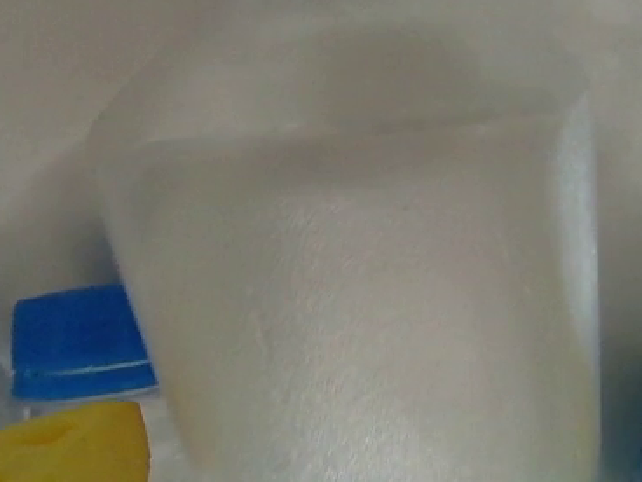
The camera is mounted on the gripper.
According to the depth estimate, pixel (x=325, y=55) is 4.3 inches from the camera.
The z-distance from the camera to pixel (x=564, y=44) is 4.2 inches.
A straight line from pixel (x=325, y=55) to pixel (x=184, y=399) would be 2.3 inches long.
